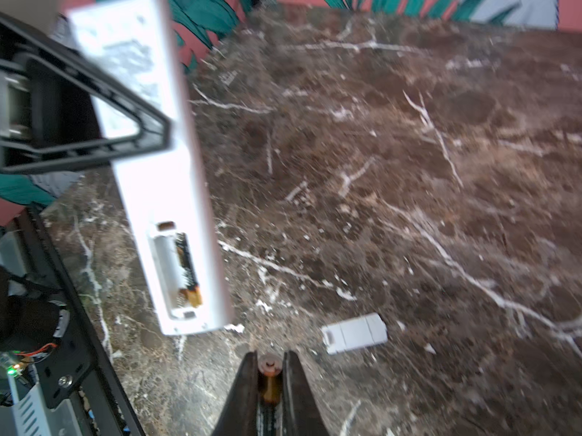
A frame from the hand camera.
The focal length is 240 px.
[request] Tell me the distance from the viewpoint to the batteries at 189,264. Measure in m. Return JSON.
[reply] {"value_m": 0.145}
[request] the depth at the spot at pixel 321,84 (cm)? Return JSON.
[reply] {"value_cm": 44.2}
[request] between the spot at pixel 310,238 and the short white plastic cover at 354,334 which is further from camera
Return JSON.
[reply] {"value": "spot at pixel 310,238"}
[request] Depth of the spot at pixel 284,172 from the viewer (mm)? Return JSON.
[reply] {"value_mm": 369}
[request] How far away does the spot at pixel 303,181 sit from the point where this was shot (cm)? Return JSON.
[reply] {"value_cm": 35.4}
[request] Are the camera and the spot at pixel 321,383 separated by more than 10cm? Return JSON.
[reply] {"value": true}
